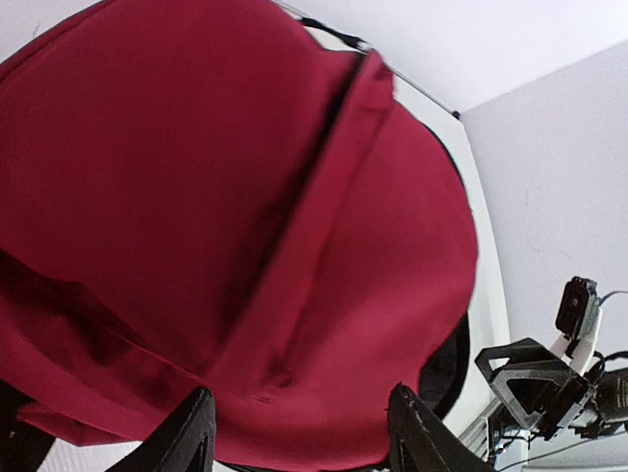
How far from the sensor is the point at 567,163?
689mm

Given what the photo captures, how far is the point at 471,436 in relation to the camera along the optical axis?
1.649 ft

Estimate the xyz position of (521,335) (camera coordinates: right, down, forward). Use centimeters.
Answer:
(54.6, 26.2, 75.0)

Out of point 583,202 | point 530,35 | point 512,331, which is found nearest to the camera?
point 530,35

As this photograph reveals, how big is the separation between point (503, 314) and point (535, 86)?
2.021 ft

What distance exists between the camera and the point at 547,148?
734 mm

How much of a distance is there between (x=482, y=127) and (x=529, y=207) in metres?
0.276

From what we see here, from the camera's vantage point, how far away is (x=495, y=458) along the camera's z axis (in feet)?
1.824

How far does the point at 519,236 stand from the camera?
0.785 m

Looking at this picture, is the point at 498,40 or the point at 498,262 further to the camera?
the point at 498,262

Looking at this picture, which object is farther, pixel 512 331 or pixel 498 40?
pixel 512 331

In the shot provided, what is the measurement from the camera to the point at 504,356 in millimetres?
266

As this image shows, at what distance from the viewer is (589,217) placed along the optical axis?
64.4cm

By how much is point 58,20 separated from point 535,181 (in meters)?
0.991

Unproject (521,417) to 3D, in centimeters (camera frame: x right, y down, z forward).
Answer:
(19.0, 16.6, 23.9)

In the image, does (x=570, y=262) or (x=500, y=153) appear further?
(x=500, y=153)

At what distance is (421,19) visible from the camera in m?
0.524

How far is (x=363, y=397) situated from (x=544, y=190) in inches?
32.30

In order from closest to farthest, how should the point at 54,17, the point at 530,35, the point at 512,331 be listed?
1. the point at 54,17
2. the point at 530,35
3. the point at 512,331

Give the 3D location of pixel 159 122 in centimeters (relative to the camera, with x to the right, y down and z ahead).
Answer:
(-7.6, -5.5, 14.7)

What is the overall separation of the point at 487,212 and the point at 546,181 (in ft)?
0.619

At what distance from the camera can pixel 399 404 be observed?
88 mm

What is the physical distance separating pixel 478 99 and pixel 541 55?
226mm
